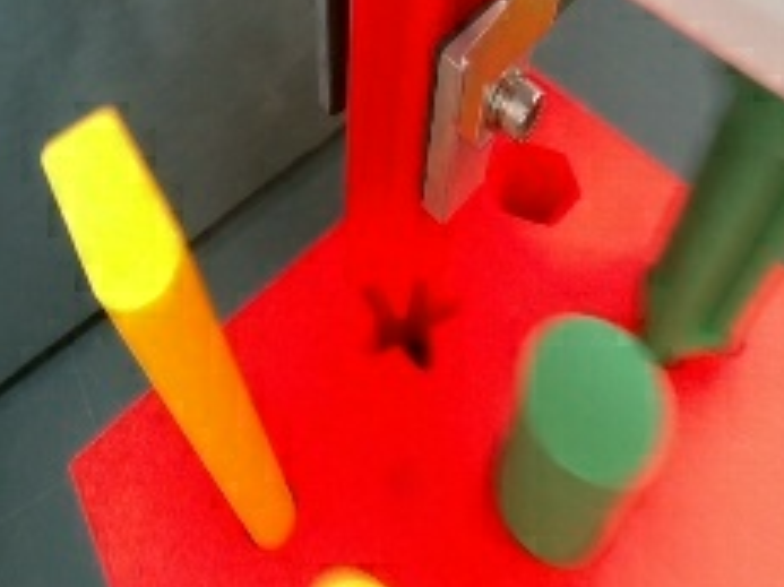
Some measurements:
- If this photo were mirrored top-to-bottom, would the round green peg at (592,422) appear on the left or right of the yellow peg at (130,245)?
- Right.
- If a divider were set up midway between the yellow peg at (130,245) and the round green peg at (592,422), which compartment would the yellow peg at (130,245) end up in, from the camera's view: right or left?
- Left.
